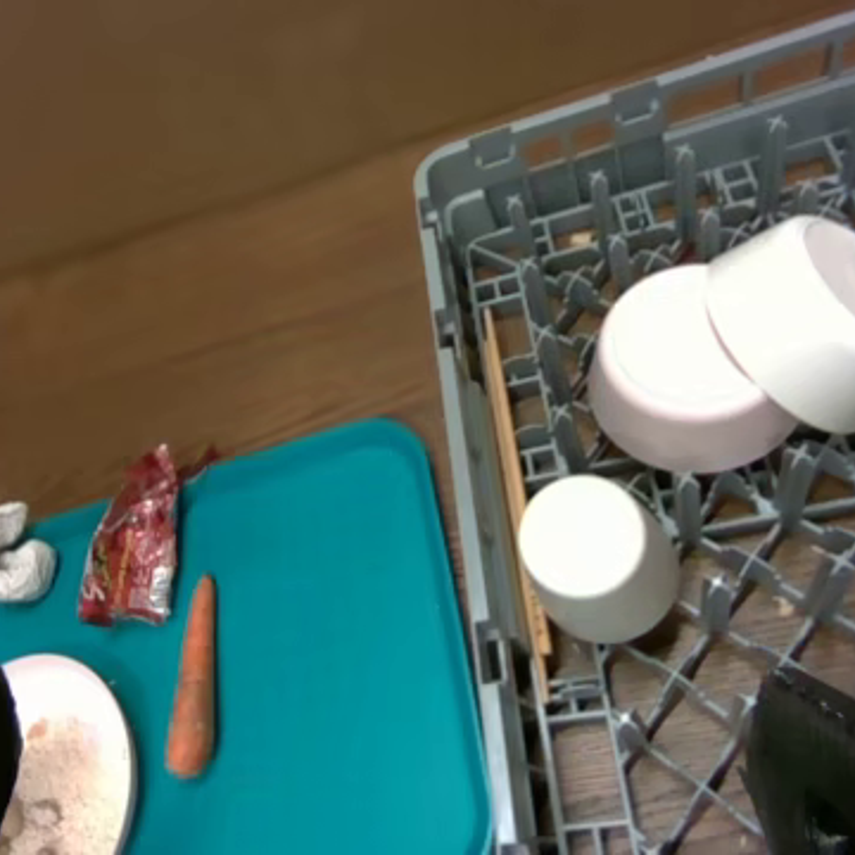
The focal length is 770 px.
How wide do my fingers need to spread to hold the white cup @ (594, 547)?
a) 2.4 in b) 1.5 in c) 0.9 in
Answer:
a
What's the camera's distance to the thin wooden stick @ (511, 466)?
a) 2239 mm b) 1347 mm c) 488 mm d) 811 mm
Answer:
c
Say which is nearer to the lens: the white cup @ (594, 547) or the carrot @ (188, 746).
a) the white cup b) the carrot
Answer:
a
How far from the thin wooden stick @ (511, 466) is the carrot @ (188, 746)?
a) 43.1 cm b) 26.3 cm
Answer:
b
